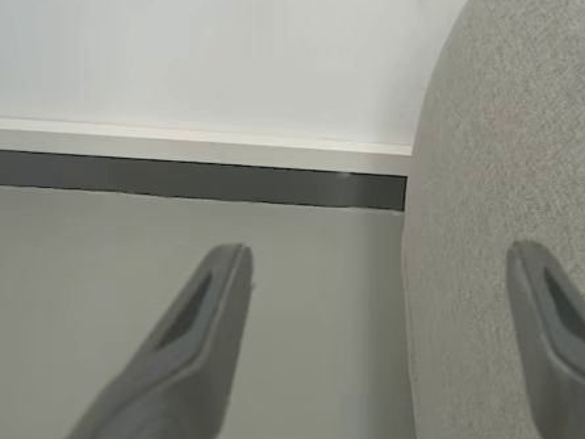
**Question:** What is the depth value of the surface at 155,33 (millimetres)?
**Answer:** About 514 millimetres.

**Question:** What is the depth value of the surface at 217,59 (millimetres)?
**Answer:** About 522 millimetres.

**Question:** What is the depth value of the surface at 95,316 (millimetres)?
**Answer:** About 497 millimetres.

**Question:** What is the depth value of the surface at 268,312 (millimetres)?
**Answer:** About 501 millimetres.

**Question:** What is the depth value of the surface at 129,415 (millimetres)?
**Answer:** About 82 millimetres.

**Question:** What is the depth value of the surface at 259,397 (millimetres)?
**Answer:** About 448 millimetres.

